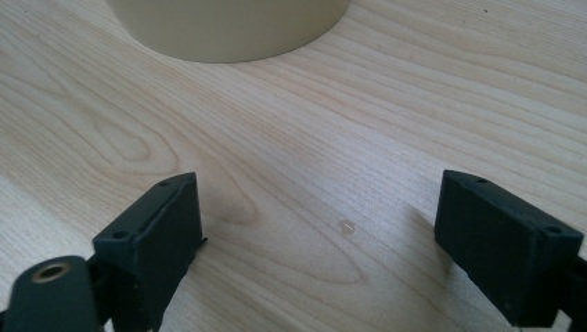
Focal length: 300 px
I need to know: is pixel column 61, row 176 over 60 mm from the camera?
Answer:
yes
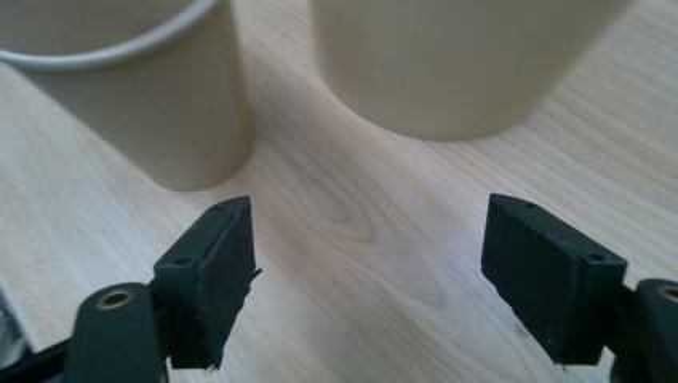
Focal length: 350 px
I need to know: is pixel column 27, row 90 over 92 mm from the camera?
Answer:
yes
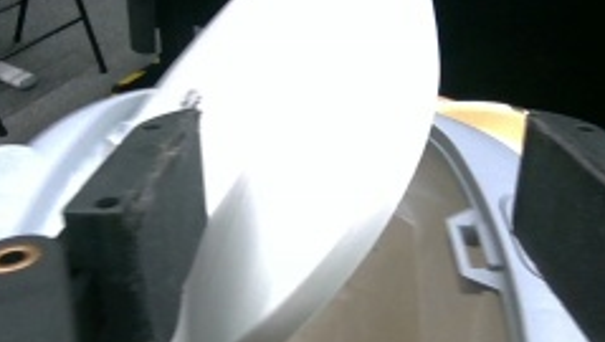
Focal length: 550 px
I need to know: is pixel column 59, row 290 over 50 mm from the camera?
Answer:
yes
